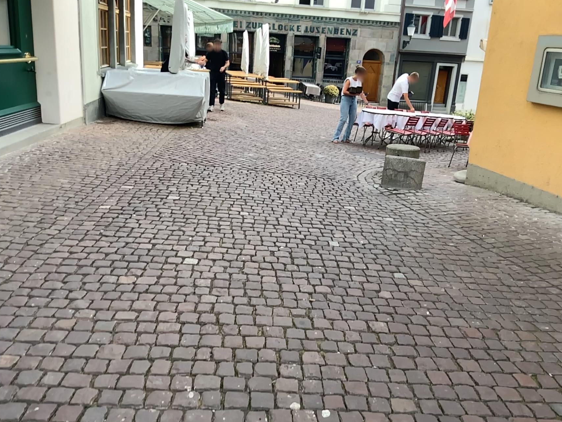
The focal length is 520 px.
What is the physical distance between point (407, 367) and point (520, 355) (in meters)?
0.65

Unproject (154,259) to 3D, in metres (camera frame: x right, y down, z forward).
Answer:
(-0.84, 0.32, 3.47)

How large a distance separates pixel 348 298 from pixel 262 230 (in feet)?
4.42

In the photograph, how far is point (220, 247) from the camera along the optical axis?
12.5 feet

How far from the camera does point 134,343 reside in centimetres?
247

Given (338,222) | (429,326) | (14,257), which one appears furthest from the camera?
(338,222)

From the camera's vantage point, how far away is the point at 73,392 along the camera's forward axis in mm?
2105

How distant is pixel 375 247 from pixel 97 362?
2419mm

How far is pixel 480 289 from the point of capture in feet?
11.3

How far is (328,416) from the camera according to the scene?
206cm

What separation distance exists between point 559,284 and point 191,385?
9.19 ft

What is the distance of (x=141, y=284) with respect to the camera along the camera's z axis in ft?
10.1

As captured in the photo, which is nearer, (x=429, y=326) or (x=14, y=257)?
(x=429, y=326)

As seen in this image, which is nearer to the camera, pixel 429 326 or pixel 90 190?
pixel 429 326

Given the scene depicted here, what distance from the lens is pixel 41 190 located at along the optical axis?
4.84 meters

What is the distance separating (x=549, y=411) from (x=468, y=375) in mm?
353

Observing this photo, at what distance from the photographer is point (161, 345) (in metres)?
2.46

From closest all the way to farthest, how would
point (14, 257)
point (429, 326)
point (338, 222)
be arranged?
point (429, 326) < point (14, 257) < point (338, 222)

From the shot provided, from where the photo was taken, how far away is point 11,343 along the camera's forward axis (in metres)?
2.41

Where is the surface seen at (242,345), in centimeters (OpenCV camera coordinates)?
(-18, 65, 252)

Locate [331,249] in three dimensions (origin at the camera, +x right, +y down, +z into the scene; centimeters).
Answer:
(38, 29, 398)

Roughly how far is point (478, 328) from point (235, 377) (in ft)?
4.72
